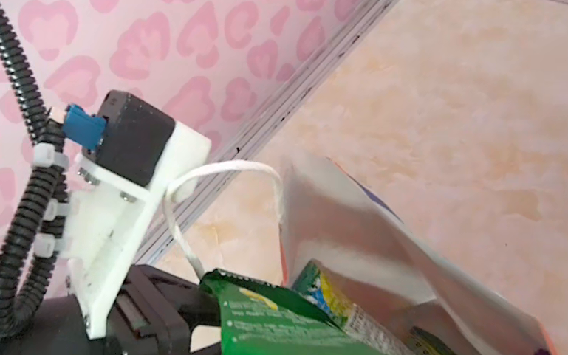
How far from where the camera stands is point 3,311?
0.167m

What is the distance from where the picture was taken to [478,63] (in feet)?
1.995

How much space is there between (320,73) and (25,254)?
58.2 centimetres

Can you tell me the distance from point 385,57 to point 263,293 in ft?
1.561

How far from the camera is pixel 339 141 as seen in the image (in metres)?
0.619

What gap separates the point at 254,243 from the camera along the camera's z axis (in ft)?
1.919

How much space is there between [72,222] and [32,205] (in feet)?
0.101

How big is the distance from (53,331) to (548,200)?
18.00 inches

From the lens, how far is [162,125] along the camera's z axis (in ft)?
0.633

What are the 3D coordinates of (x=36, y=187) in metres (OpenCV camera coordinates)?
(-0.092, 0.004, 0.171)

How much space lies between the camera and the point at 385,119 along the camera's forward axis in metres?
0.611

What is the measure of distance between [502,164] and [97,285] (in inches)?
17.72

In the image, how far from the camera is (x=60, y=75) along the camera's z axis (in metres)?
0.511

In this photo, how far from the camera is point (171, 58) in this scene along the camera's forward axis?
60.1cm

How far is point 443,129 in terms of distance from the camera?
1.908 feet

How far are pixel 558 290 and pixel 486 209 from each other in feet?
0.278

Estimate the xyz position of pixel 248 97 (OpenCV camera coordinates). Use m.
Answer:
(-0.057, -0.110, 0.721)

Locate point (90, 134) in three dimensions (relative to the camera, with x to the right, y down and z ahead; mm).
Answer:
(-78, -16, 187)
